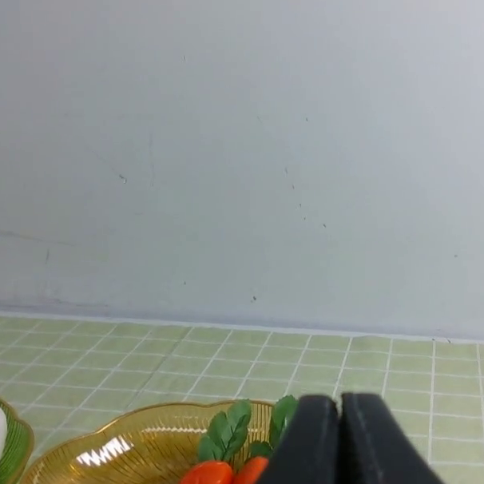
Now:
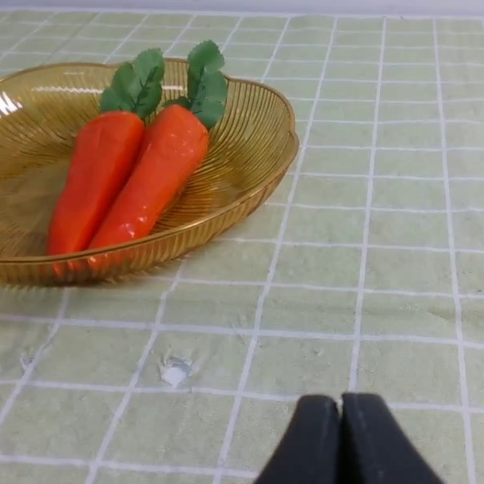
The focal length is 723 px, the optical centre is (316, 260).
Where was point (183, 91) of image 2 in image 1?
[265, 435]
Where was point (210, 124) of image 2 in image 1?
hidden
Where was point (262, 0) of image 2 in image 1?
[328, 320]
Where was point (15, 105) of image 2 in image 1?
[128, 445]
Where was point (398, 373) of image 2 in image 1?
out of view
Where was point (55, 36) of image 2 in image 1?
[154, 352]
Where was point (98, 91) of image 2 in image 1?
[195, 430]
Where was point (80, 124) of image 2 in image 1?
[176, 457]
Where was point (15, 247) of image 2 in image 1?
out of view
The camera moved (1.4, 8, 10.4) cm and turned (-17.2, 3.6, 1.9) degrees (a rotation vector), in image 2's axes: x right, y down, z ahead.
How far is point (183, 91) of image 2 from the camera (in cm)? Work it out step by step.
Same point in image 1: (265, 435)
Lens distortion: small
With the camera's turn undone = (265, 435) rotated by (17.2, -3.6, -1.9) degrees = (223, 217)
Parallax in y = 217 − 91 = 126 px
Pixels from centre = 217 − 260 = -43 px
Depth = (focal length × move down − pixels from centre × move ahead) / parallax = (723 × 8 − (-43) × 10.4) / 126 = (5784 − (-447.2)) / 126 = 6231.2 / 126 = 49.5 cm
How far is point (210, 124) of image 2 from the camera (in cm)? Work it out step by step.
Same point in image 1: hidden, so can't triangulate
Depth ≈ 46.9 cm
